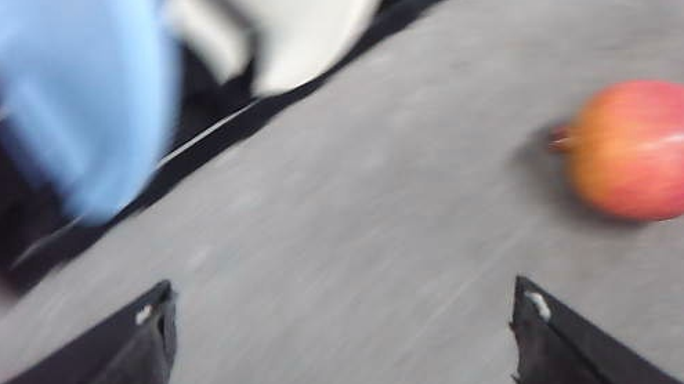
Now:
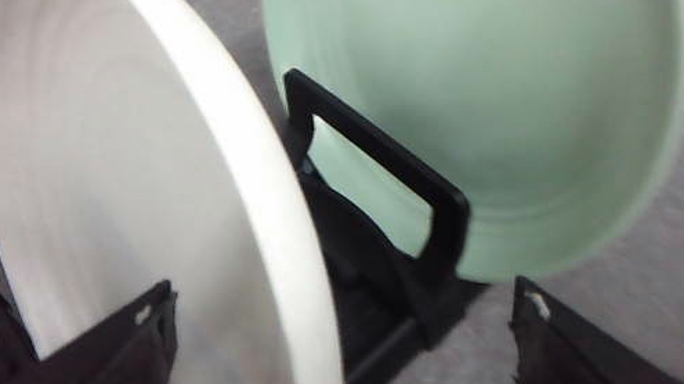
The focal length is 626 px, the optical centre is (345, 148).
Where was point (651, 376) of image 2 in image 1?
on the gripper
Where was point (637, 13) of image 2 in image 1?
out of view
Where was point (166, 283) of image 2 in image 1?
on the gripper
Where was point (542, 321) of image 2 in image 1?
on the gripper
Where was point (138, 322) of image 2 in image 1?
on the gripper
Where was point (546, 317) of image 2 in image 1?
on the gripper
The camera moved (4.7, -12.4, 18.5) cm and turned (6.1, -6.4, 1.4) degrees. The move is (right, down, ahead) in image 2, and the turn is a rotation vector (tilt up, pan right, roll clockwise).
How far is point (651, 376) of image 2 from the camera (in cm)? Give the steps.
In image 1: it moves with the camera, so can't triangulate
Estimated depth ≈ 9.0 cm
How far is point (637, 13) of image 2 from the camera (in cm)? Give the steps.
In image 1: out of view, so can't triangulate
Estimated depth ≈ 20.6 cm
